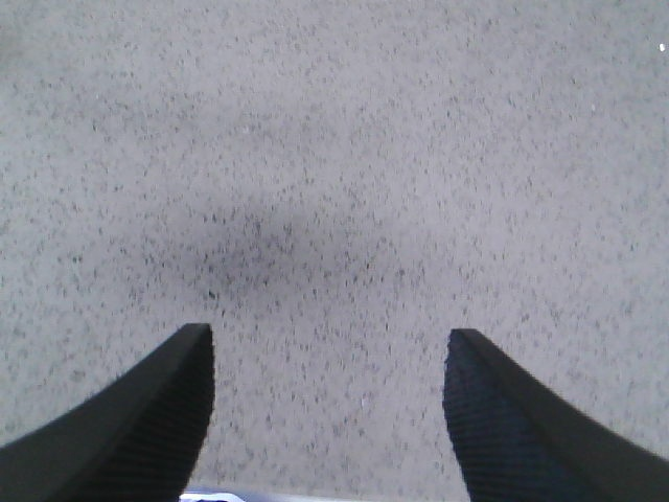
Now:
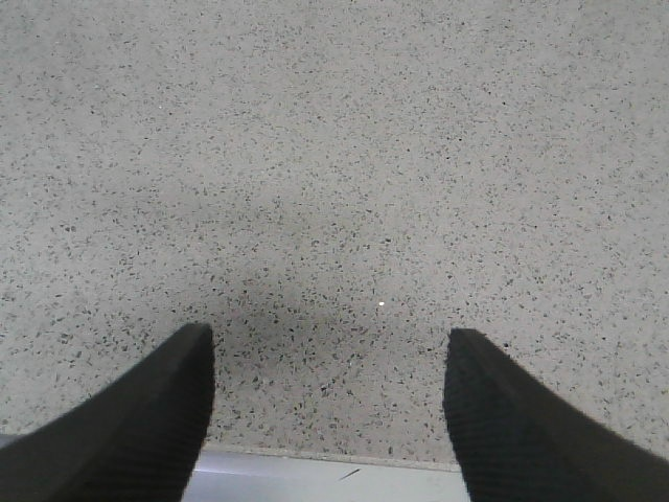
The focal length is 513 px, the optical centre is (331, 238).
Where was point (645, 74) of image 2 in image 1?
out of view
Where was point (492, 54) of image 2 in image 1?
[519, 57]
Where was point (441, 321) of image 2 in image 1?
hidden
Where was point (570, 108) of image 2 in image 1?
[599, 121]
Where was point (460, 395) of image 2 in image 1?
on the gripper
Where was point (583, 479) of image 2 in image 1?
on the gripper
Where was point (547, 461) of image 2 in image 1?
on the gripper
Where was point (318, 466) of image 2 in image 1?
out of view
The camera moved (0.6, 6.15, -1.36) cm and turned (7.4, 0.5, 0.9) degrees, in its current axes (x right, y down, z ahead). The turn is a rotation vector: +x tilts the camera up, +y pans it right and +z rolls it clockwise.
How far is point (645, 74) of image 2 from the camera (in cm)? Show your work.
Match in image 1: out of view, so can't triangulate
Estimated depth ≈ 41.7 cm
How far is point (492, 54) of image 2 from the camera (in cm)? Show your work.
Match in image 1: (519, 57)
Lens distortion: small
Without the rotation = (519, 57) rotated by (-7.4, -0.5, -0.9) degrees = (505, 126)
Parallax in y = 126 − 54 = 72 px
Pixels from centre = 126 − 238 = -112 px
Depth = (focal length × move down − pixels from centre × move ahead) ÷ parallax = (513 × 6.15 − (-112) × (-1.36)) ÷ 72 = (3154.95 − 152.32) ÷ 72 = 3002.63 ÷ 72 = 41.7 cm
